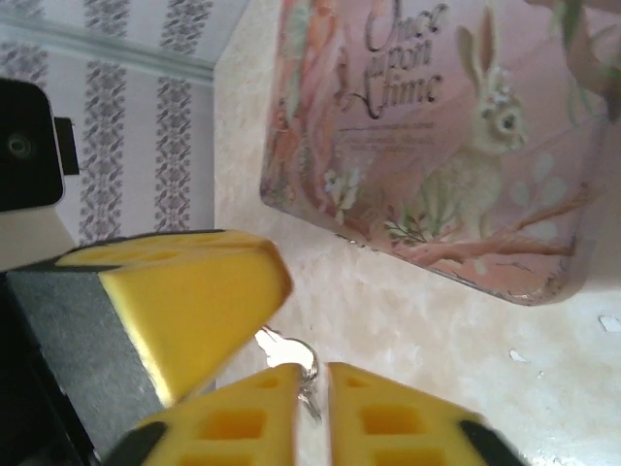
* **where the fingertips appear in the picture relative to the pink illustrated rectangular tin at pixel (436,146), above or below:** below
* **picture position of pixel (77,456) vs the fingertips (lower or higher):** lower
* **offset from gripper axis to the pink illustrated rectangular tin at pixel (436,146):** 2.0in right; 1.5in up
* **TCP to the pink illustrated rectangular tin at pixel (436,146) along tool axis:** 3.4in
